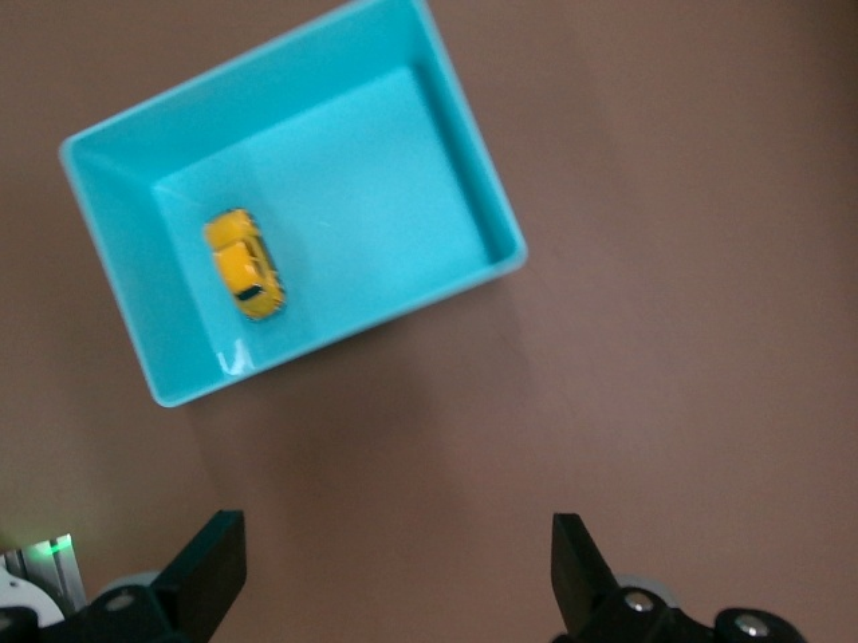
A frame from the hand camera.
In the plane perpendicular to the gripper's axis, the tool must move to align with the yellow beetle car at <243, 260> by 16.5 cm left and 9.6 cm up.
